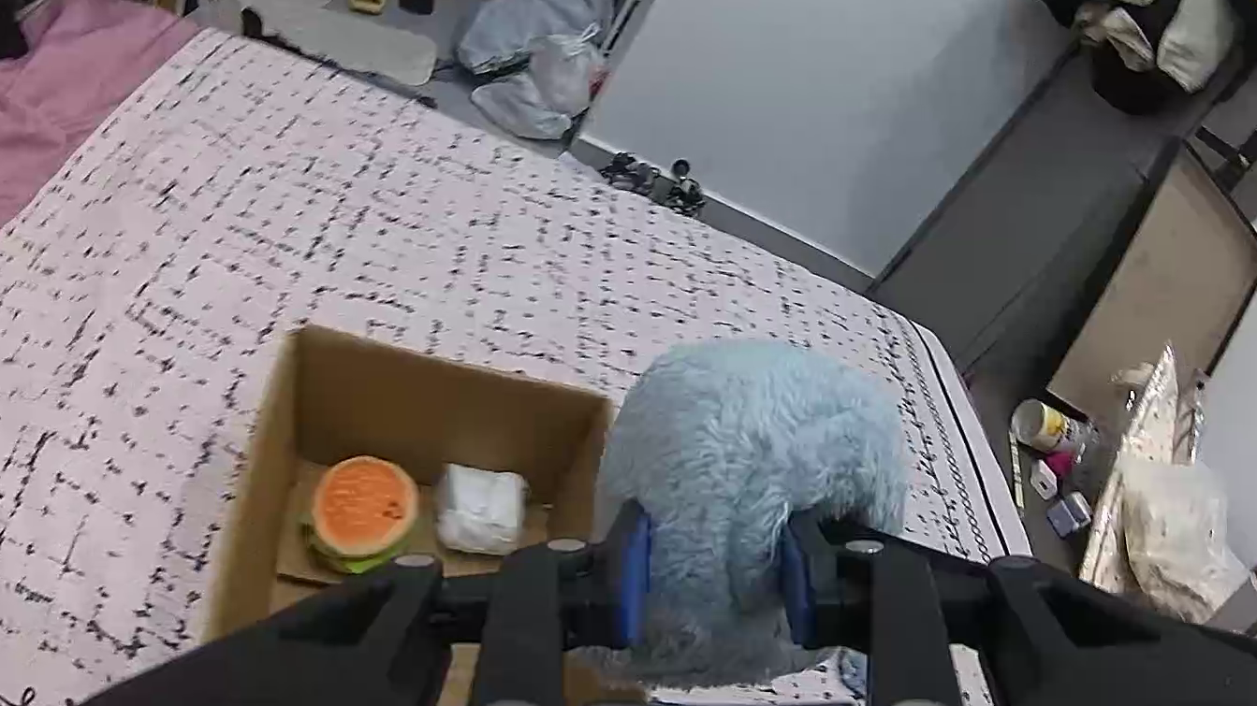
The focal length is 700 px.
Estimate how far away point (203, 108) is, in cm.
44.7
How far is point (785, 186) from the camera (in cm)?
173.4
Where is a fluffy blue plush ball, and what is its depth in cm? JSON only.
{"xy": [734, 436], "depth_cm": 13.8}
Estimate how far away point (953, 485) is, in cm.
63.9
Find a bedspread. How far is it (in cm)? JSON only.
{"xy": [255, 191], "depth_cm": 43.1}
